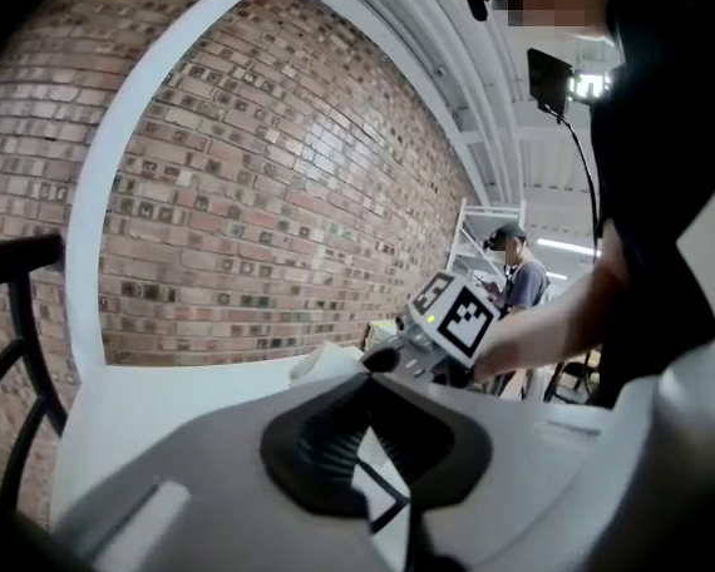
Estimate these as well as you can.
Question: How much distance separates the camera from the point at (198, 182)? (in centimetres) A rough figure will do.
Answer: 44

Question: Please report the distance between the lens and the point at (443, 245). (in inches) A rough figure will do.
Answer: 63

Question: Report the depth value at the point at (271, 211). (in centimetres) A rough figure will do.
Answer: 63

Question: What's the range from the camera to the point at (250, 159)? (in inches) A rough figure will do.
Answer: 21

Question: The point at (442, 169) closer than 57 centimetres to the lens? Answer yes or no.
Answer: no

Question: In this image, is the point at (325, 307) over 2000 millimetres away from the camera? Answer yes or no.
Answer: no

